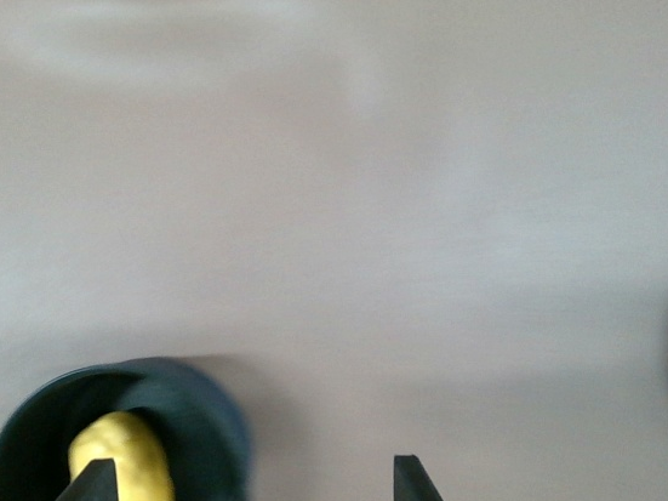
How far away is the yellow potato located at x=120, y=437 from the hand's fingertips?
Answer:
20.0 cm.
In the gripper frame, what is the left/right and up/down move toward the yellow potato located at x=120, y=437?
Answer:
Left: 10.4 cm / down: 6.0 cm.
